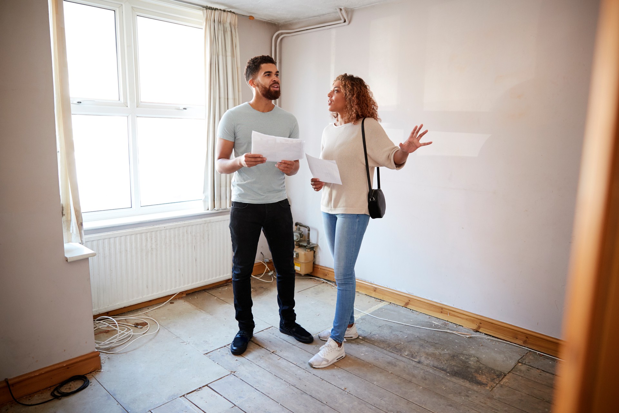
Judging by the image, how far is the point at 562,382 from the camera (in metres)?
0.35

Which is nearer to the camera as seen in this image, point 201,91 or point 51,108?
point 51,108

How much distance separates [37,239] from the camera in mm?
2023

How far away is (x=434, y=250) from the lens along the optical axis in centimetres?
307

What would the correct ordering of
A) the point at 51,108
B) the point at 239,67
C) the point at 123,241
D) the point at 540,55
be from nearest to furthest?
the point at 51,108 → the point at 540,55 → the point at 123,241 → the point at 239,67

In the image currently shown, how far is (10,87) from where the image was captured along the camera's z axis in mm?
1883

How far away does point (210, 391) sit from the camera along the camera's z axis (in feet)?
6.91

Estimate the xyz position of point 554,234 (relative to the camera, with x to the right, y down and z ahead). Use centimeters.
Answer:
(150, 17, 251)

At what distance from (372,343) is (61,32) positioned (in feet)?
8.93

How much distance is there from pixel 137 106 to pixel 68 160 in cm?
78

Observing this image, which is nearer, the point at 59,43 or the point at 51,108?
the point at 51,108

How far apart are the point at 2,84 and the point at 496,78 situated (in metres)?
2.73

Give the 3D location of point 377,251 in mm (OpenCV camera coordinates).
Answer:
(568, 379, 3438)

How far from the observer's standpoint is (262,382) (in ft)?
7.18

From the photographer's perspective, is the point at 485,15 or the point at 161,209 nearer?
the point at 485,15

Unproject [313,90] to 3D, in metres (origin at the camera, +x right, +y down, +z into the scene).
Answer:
(0.04, -1.06, 3.76)

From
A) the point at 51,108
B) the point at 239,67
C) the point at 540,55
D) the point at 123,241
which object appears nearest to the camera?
the point at 51,108

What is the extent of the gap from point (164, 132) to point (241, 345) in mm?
1874

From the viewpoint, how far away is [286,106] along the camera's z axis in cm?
402

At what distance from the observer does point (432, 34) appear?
9.61 ft

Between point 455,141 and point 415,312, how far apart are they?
1316 millimetres

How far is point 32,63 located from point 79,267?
1030 millimetres

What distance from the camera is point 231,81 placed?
3465 mm
